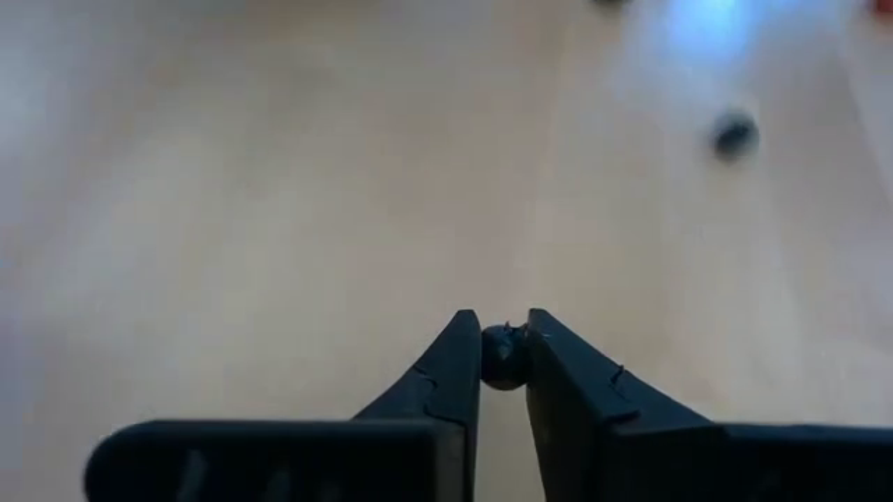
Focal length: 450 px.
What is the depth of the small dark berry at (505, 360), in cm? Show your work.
Real span ~ 1.4 cm
Endpoints: (505, 324), (505, 389)
Apparent span = 389 - 324 = 65 px
Depth = focal length * real span / apparent span = 450 * 1.4 / 65 = 9.7 cm
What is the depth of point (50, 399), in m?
0.116
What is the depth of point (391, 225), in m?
0.158
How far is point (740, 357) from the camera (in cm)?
14.3
